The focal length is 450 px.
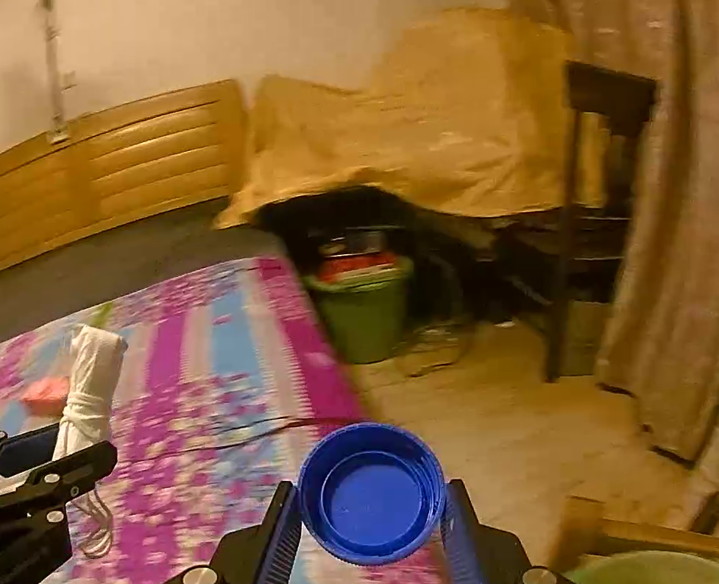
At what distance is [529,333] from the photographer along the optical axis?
5.328 feet

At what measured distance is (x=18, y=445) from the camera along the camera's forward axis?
0.530 ft

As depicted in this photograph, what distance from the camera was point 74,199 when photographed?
170.3cm

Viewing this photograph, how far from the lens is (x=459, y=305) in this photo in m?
1.57

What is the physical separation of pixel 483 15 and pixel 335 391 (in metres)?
1.77

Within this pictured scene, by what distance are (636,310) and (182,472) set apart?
1227 mm

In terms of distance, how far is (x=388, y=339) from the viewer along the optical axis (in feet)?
4.97

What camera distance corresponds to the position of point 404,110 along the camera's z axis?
62.89 inches

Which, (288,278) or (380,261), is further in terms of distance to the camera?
(380,261)

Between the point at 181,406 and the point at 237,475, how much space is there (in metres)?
0.17

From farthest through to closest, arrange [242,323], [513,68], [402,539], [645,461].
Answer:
[513,68] > [645,461] > [242,323] > [402,539]

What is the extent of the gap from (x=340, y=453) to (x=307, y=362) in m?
0.51

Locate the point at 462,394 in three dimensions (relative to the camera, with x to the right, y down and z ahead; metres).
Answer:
(0.317, 0.308, 1.337)

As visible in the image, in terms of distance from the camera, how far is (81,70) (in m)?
1.58

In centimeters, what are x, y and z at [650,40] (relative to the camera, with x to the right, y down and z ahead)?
(87.3, -83.9, 103.6)

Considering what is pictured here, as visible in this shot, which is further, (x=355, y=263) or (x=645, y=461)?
(x=355, y=263)

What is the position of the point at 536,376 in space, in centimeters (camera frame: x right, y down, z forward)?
(58.2, 26.2, 138.5)

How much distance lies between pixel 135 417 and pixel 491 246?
4.200ft

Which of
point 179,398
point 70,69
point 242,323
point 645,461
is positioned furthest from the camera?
point 70,69

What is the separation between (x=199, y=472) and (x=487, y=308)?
1404mm

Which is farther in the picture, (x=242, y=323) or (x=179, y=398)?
(x=242, y=323)

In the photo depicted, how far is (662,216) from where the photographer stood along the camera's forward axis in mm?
1019

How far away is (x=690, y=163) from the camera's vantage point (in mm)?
898
